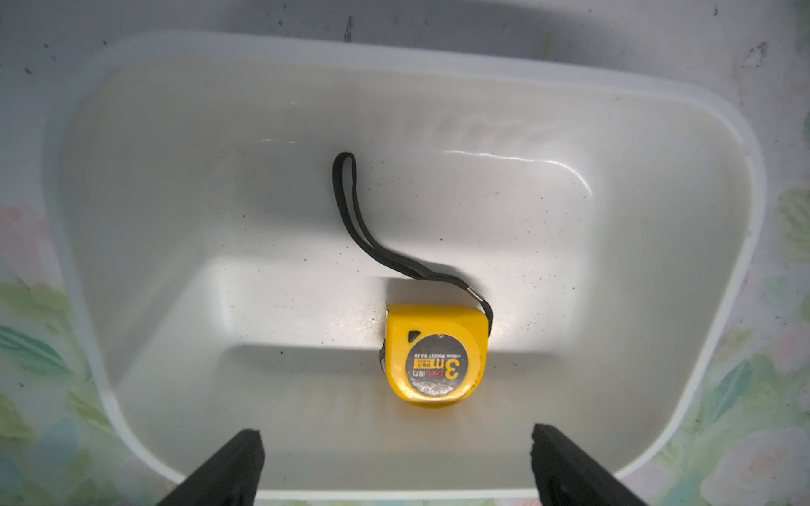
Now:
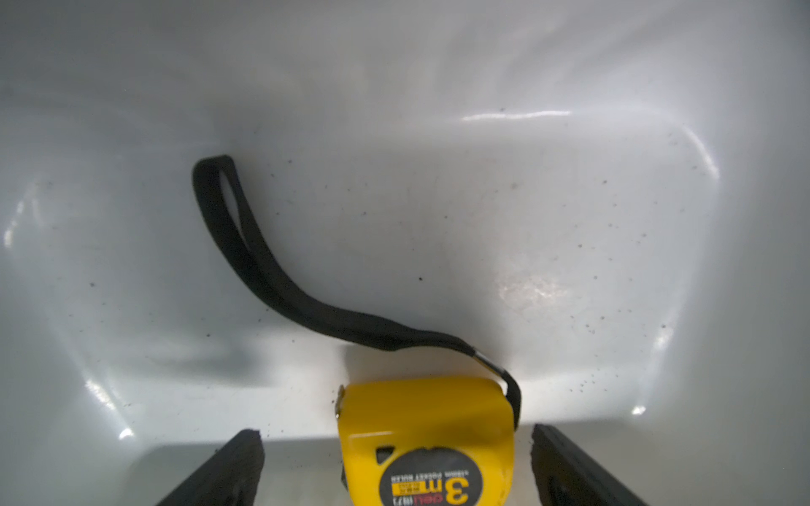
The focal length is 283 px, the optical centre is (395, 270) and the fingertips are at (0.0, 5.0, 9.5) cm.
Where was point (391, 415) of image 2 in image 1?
[419, 313]
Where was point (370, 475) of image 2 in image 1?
[402, 350]
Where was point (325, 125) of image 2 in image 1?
[405, 145]
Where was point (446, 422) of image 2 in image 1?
[451, 320]
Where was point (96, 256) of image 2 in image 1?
[253, 199]
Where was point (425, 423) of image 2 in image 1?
[440, 319]
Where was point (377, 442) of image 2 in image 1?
[410, 327]
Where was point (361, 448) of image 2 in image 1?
[399, 330]
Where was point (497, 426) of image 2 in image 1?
[480, 329]
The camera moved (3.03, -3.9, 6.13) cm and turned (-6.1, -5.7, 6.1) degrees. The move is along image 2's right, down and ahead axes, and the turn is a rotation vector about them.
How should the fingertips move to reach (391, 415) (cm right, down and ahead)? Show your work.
Same point in image 1: (419, 313)
Lens distortion: small
Without the rotation = (419, 313) rotated by (6.1, 5.7, -6.1) degrees = (450, 279)
Shift in y = 279 − 415 = -136 px
Pixels from centre = 279 − 270 = 9 px
Depth = (focal length × move down − pixels from centre × move ahead) / shift = (283 × (-3.9) − 9 × 6.13) / (-136) = (-1103.7 − 55.17) / (-136) = -1158.87 / (-136) = 8.5 cm
Right of the camera ≈ -0.1 cm
Down from the camera ≈ 4.1 cm
Offset = (right, down, depth) − fingertips = (-0.1, 4.1, 8.5) − (0.0, 5.0, 9.5) = (-0.1, -0.9, -1.0) cm
Between the fingers? maybe
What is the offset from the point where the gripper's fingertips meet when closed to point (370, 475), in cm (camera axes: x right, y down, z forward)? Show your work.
Same point in image 1: (402, 350)
Lens distortion: small
Without the rotation = (402, 350) rotated by (6.1, 5.7, -6.1) degrees = (437, 316)
Shift in y = 316 − 475 = -159 px
Pixels from centre = 316 − 270 = 46 px
Depth = (focal length × move down − pixels from centre × move ahead) / shift = (283 × (-3.9) − 46 × 6.13) / (-159) = (-1103.7 − 281.98) / (-159) = -1385.68 / (-159) = 8.7 cm
Right of the camera ≈ -0.8 cm
Down from the camera ≈ 5.9 cm
Offset = (right, down, depth) − fingertips = (-0.8, 5.9, 8.7) − (0.0, 5.0, 9.5) = (-0.8, 0.9, -0.8) cm
Between the fingers? yes
